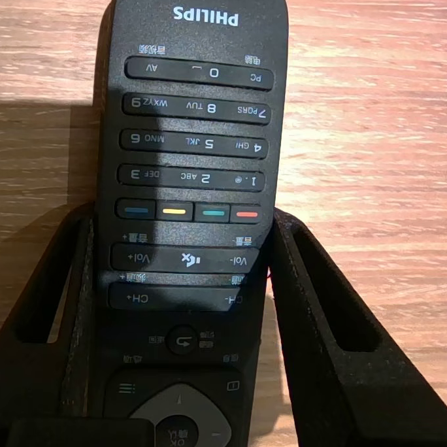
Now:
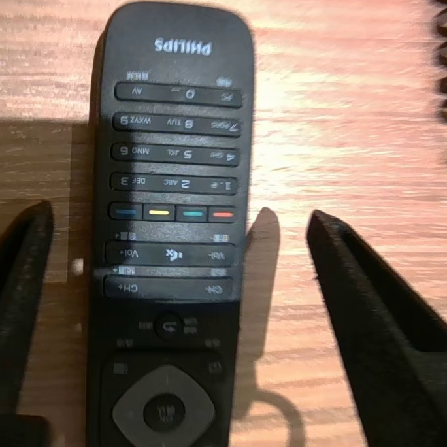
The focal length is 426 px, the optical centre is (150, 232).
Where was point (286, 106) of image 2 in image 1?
[304, 84]
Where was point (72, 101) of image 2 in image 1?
[60, 78]
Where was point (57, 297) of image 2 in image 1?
hidden
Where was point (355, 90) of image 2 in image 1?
[382, 66]
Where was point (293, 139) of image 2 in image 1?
[311, 122]
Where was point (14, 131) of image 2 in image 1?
out of view
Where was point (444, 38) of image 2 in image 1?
out of view
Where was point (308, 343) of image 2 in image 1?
hidden
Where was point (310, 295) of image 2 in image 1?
hidden
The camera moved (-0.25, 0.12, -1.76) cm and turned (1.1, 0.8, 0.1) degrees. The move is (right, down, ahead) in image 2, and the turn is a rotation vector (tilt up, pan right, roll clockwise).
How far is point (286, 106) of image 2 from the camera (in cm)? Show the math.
Match in image 1: (304, 84)
Lens distortion: small
Corrected for the turn = (304, 84) rotated by (-1.1, -0.8, -0.1) degrees = (296, 94)
Parallax in y = 94 − 106 = -12 px
Pixels from centre = 94 − 232 = -138 px
Depth = (focal length × move down − pixels from centre × move ahead) ÷ parallax = (426 × 0.12 − (-138) × (-1.76)) ÷ (-12) = (51.12 − 242.88) ÷ (-12) = -191.76 ÷ (-12) = 16.0 cm
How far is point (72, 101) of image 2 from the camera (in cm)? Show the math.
Match in image 1: (60, 78)
Lens distortion: small
Corrected for the turn = (60, 78) rotated by (-1.1, -0.8, -0.1) degrees = (54, 87)
Parallax in x = 54 − 72 = -18 px
Pixels from centre = 54 − 150 = -96 px
Depth = (focal length × move right − pixels from centre × move ahead) ÷ parallax = (426 × (-0.25) − (-96) × (-1.76)) ÷ (-18) = (-106.5 − 168.96) ÷ (-18) = -275.46 ÷ (-18) = 15.3 cm
